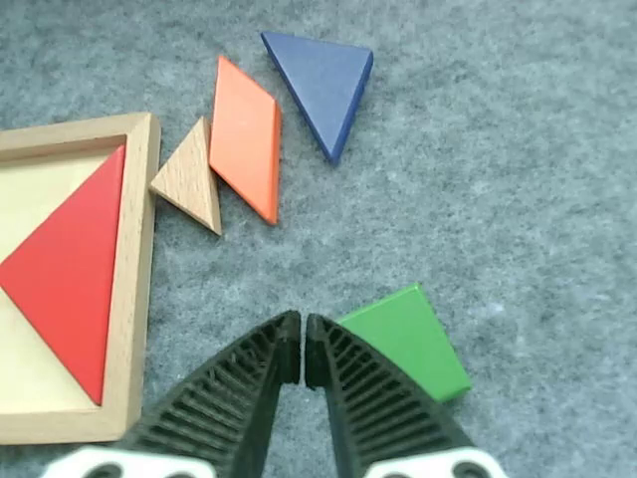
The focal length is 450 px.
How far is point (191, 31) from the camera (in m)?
0.200
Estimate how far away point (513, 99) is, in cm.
16.6
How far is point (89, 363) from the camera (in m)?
0.149
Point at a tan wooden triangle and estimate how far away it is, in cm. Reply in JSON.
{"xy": [189, 179], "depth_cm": 16.5}
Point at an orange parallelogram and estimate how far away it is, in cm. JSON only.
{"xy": [245, 134], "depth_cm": 16.8}
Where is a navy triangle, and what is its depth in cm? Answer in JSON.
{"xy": [323, 80], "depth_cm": 16.8}
